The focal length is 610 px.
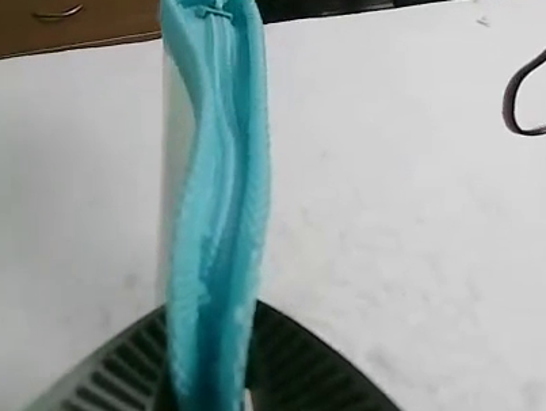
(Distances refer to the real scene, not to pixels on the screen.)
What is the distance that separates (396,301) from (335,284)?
39mm

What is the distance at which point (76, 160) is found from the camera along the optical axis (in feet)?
1.382

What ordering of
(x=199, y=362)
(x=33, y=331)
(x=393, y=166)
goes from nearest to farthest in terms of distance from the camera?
(x=199, y=362)
(x=33, y=331)
(x=393, y=166)

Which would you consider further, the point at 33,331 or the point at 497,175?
the point at 497,175

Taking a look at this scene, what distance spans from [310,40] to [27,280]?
1.029ft

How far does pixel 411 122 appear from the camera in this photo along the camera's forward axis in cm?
49.4

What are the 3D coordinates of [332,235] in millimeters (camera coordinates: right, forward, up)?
(40, 419, -20)

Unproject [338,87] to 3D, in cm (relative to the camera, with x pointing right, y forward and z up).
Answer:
(5.3, 50.6, 9.7)

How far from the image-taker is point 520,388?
37.8 cm

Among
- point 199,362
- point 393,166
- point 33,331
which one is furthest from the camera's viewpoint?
point 393,166

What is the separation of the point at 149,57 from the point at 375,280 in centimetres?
25.2

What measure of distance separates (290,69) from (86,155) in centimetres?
18.5

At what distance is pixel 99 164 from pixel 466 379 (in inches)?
10.66

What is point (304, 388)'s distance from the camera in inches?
4.09

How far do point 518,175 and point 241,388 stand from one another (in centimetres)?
41.5

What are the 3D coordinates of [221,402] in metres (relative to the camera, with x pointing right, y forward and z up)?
(-0.009, 0.111, -0.035)

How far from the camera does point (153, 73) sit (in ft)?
1.578

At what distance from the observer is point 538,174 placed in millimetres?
482

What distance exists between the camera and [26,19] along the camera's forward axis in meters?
1.213

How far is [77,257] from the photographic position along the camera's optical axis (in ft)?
1.242

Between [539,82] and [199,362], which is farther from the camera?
[539,82]

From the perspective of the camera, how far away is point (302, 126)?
472 mm

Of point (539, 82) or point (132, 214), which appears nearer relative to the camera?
point (132, 214)
